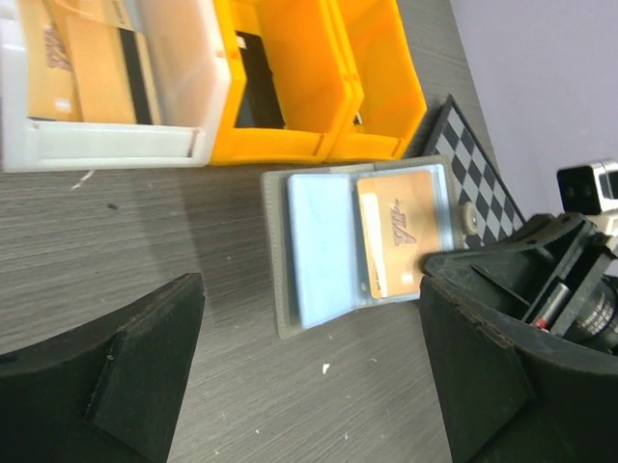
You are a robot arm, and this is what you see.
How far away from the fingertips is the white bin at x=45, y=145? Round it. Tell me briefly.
The distance from the fingertips to the white bin at x=45, y=145 is 17 cm.
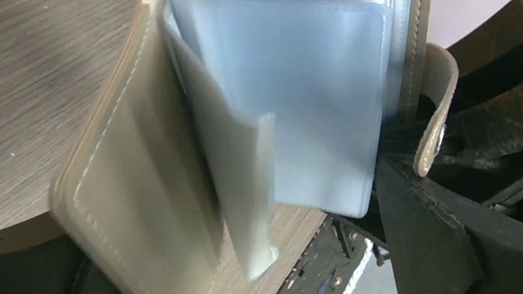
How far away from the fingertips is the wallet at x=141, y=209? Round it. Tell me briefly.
The distance from the fingertips to the wallet at x=141, y=209 is 6 cm.
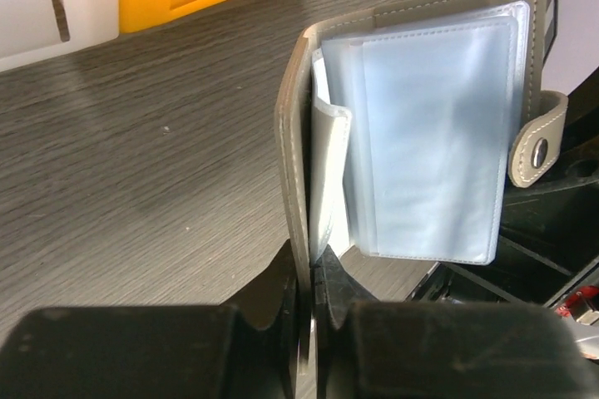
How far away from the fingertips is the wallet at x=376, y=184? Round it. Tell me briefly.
The distance from the fingertips to the wallet at x=376, y=184 is 4 cm.
